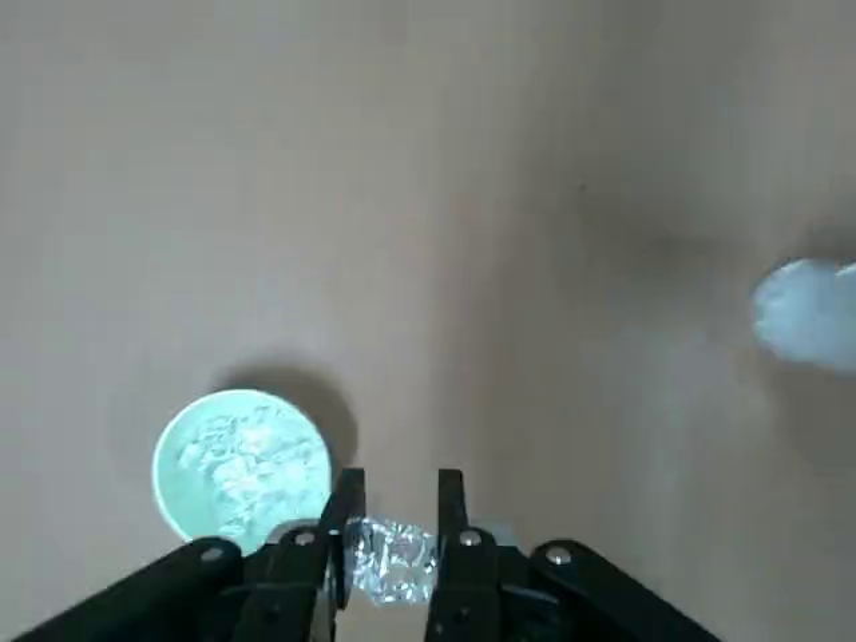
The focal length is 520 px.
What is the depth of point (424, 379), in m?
0.45
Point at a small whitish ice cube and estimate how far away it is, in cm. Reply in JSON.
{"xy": [389, 558], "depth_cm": 16.4}
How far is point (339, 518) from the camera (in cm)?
12.0
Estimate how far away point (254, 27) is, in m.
0.42
